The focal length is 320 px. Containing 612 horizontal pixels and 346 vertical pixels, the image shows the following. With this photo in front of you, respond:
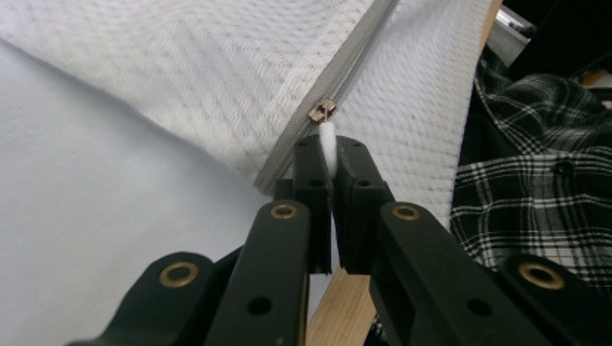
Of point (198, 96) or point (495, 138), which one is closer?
point (198, 96)

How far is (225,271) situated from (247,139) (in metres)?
0.065

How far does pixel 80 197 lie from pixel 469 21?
0.266 metres

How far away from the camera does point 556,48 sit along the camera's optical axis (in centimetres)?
41.3

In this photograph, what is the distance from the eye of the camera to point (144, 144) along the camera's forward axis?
0.422 ft

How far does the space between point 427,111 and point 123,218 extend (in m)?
0.162

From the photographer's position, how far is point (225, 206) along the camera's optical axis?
0.130 meters

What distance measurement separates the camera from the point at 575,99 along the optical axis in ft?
1.182

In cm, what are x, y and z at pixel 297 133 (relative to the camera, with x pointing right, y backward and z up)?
(-0.3, -12.9, 1.6)

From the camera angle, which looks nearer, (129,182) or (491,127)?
(129,182)

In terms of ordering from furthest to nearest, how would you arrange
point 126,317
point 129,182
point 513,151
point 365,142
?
point 513,151 → point 365,142 → point 129,182 → point 126,317

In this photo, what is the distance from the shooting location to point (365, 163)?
96mm

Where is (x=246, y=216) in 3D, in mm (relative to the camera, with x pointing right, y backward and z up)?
(-24, -130, -18)

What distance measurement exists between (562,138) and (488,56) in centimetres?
14.6

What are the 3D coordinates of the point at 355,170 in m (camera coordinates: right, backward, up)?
(0.014, -0.091, 0.001)

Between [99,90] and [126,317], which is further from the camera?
[99,90]

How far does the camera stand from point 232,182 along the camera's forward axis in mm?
127

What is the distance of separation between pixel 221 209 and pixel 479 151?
246mm

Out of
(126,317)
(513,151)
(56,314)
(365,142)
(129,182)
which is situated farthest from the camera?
(513,151)

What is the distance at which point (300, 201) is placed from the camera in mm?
86

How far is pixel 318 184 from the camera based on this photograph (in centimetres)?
8.9

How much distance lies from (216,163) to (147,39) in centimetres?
6.2

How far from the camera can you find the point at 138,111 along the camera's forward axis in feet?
0.439
